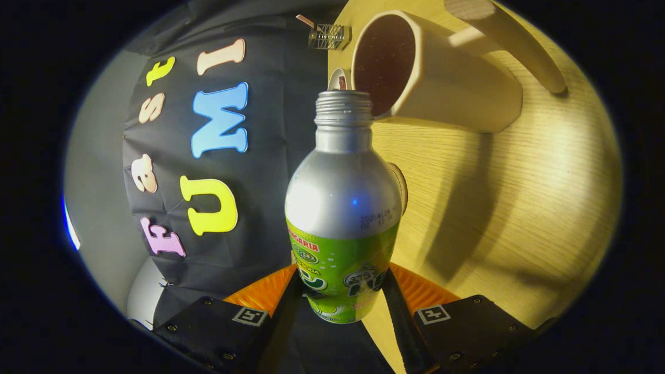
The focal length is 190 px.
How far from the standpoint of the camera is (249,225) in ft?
2.547

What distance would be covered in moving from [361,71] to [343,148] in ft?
0.310

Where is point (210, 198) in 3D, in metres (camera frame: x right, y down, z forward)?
(-0.541, 0.052, 0.718)

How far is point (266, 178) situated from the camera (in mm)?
745

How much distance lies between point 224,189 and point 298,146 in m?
0.375

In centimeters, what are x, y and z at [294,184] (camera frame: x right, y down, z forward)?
(-1.8, -0.2, 9.0)

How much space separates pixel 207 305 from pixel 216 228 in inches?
33.49

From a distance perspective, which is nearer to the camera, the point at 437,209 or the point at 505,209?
the point at 505,209

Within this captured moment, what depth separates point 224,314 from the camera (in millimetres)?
59

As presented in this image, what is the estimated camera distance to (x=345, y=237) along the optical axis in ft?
0.262

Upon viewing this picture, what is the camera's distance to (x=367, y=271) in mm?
94

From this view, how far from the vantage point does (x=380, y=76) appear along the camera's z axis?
0.398 ft

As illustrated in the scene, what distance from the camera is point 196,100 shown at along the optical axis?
60.0cm

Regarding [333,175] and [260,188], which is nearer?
[333,175]

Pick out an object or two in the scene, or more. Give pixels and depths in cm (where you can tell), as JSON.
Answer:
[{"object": "coaster", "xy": [401, 188]}, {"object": "beige cup", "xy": [448, 81]}, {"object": "silver metal bottle", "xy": [343, 195], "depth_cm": 7.8}, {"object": "rounded beige bar", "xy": [512, 41]}, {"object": "wooden table", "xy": [518, 206]}]

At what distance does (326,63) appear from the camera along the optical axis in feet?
2.159

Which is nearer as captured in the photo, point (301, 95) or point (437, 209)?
point (437, 209)

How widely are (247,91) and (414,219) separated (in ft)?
2.610
